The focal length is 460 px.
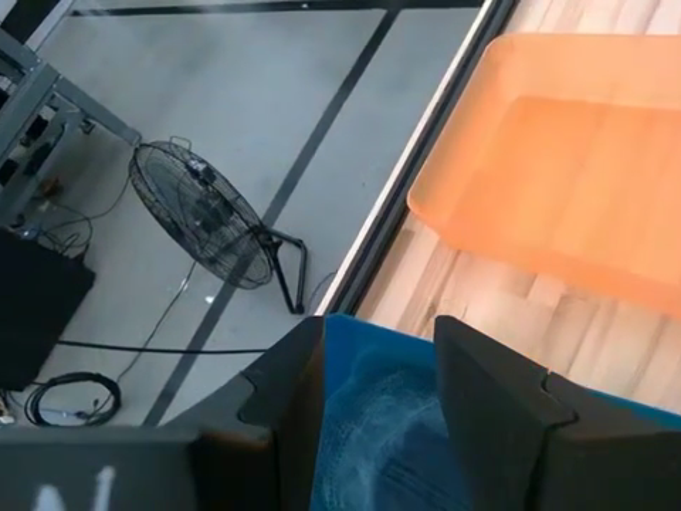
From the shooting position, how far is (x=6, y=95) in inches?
81.60

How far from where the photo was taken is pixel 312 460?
0.290ft

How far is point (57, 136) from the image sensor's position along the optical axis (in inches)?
96.76

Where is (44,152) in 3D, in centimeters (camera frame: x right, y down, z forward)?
(-157.3, -54.6, 242.3)

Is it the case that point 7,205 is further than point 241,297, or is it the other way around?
point 7,205

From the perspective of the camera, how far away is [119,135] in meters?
2.57

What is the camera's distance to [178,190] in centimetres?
138.4

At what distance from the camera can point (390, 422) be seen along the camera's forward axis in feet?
0.99

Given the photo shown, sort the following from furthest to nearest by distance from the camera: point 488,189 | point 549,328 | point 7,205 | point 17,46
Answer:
point 7,205 → point 17,46 → point 488,189 → point 549,328

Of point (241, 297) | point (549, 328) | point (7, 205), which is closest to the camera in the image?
point (549, 328)

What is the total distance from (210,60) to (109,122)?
26.99 inches

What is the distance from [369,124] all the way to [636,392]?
1.69 m

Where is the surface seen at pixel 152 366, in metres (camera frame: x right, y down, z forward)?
(-0.734, 0.435, 1.780)

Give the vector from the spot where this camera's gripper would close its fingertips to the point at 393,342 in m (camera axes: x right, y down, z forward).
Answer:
(0.029, 0.045, 0.232)

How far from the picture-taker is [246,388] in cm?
7.1

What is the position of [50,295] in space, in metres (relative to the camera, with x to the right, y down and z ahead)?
(-1.315, 0.184, 2.061)

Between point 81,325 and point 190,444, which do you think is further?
point 81,325

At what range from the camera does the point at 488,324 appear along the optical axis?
374 millimetres

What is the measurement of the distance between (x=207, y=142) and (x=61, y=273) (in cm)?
92.5

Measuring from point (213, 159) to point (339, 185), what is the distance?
2.604ft

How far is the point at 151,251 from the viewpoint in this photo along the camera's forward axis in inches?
82.84

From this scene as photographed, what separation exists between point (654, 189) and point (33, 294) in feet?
7.59

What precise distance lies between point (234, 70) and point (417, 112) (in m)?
1.26

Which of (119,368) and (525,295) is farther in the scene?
(119,368)

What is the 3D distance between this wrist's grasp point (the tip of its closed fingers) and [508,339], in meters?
0.28

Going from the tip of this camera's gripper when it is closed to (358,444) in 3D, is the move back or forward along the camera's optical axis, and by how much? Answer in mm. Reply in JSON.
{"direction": "forward", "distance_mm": 189}

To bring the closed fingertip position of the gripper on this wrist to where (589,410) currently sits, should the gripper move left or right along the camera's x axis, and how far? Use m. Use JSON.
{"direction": "right", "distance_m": 0.023}
